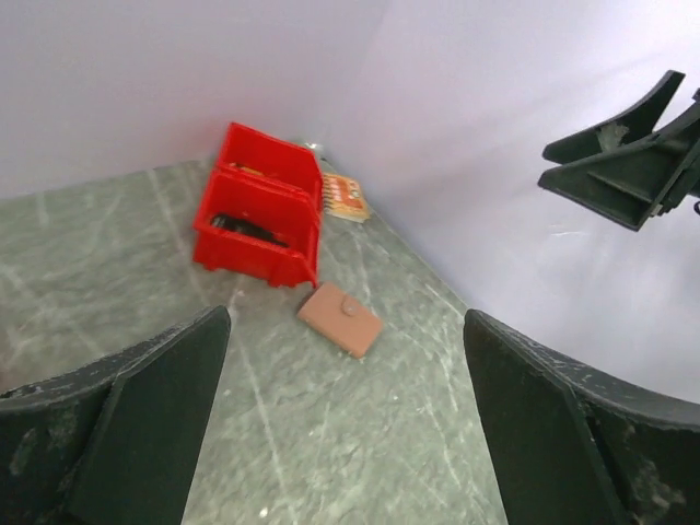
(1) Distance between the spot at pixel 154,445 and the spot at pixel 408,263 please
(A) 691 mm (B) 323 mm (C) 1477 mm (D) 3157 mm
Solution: A
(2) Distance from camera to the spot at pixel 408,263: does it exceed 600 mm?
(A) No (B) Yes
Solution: B
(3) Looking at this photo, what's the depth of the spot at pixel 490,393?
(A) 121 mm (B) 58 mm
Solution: A
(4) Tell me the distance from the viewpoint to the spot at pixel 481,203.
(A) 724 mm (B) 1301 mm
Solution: A
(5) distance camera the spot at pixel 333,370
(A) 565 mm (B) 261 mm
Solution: A
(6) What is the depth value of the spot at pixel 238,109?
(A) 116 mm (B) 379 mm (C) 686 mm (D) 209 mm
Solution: C
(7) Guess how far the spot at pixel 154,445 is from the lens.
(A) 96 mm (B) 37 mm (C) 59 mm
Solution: A
